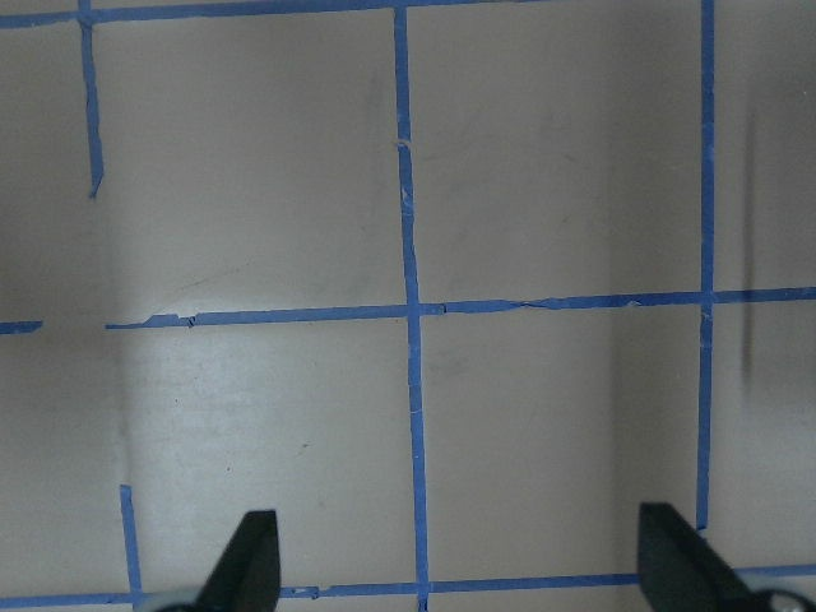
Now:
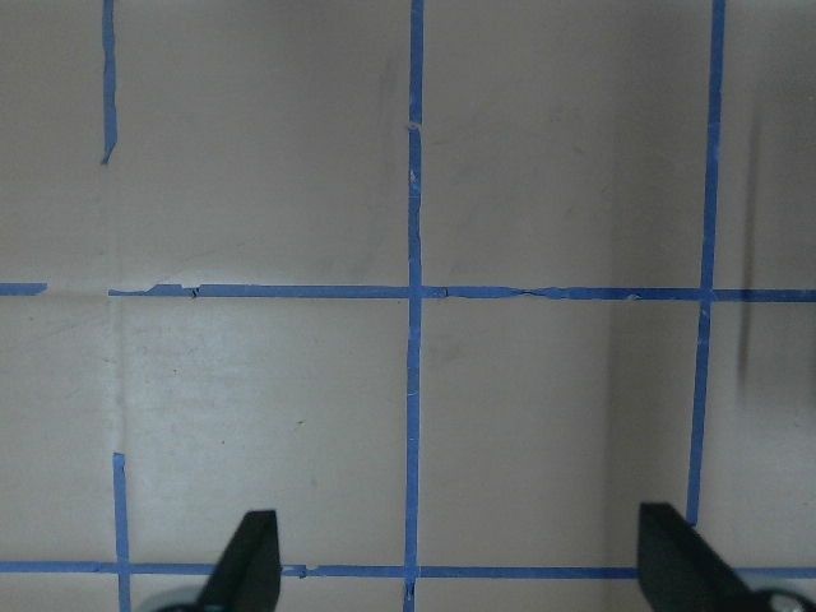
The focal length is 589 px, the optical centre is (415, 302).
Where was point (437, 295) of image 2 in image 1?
[436, 311]
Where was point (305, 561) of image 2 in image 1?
[317, 582]
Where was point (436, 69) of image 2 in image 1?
[423, 83]
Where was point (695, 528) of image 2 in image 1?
[703, 530]
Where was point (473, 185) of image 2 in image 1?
[466, 199]
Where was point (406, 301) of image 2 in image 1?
[404, 320]
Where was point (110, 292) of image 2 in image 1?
[107, 326]
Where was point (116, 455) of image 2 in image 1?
[123, 487]
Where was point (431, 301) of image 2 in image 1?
[430, 318]
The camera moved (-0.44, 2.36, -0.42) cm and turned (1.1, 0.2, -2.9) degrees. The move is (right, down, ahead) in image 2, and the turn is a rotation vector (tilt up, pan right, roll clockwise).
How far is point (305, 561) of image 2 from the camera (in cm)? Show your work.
Same point in image 1: (317, 582)
Lens distortion: small
Corrected for the turn = (317, 582) rotated by (-1.1, -0.2, 2.9) degrees = (299, 591)
Disparity in y = 591 - 561 = 30 px
Pixels from centre = 591 - 302 = 289 px
Depth = (focal length * move down - pixels from centre * move ahead) / disparity = (589 * 2.36 - 289 * (-0.42)) / 30 = (1390.04 - (-121.38)) / 30 = 1511.42 / 30 = 50.4 cm
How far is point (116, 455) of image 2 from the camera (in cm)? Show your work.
Same point in image 1: (123, 487)
Lens distortion: small
Corrected for the turn = (123, 487) rotated by (-1.1, -0.2, 2.9) degrees = (109, 485)
Disparity in y = 485 - 455 = 30 px
Pixels from centre = 485 - 302 = 183 px
Depth = (focal length * move down - pixels from centre * move ahead) / disparity = (589 * 2.36 - 183 * (-0.42)) / 30 = (1390.04 - (-76.86)) / 30 = 1466.9 / 30 = 48.9 cm
